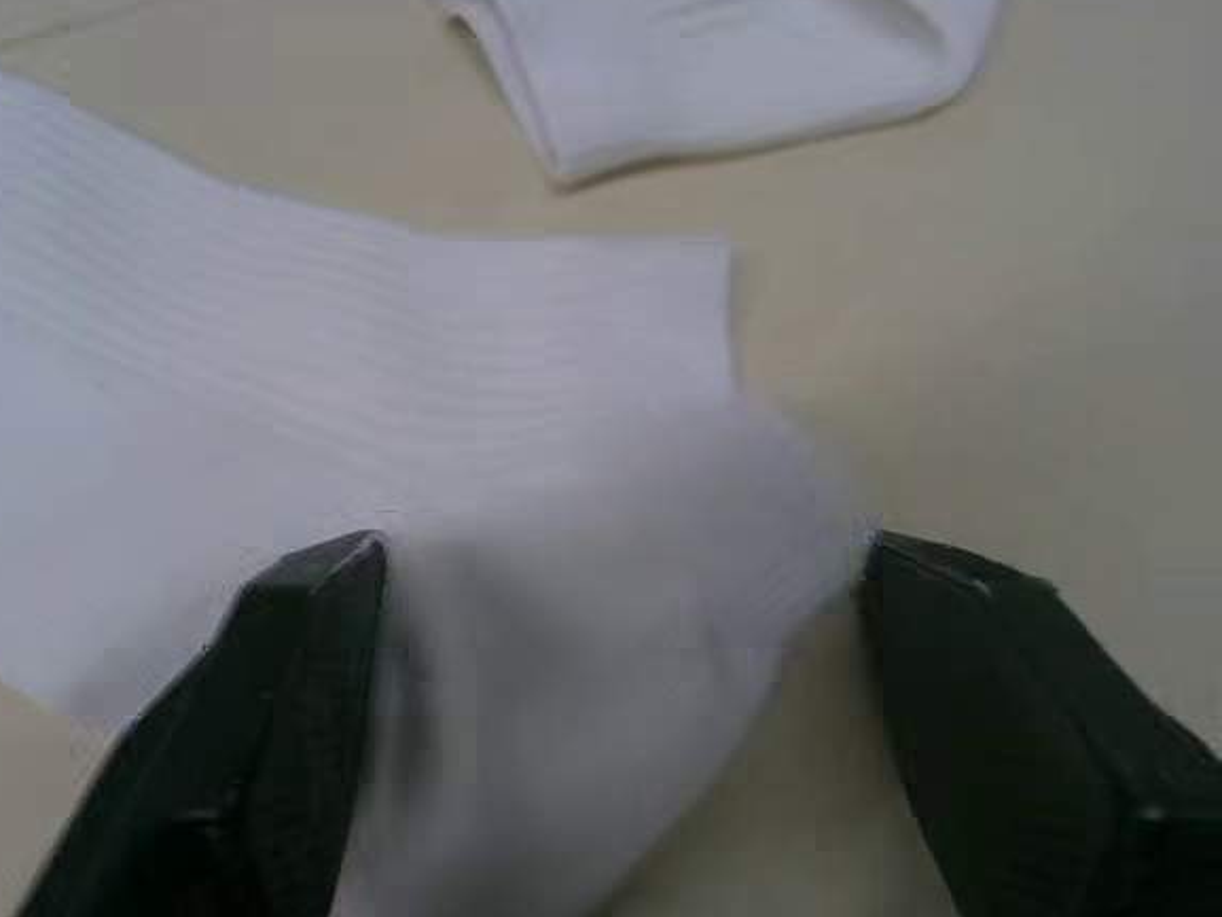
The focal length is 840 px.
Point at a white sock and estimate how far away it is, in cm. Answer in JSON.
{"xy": [625, 66], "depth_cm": 13.9}
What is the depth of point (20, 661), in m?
0.101
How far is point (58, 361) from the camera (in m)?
0.119
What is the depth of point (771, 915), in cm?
8.5
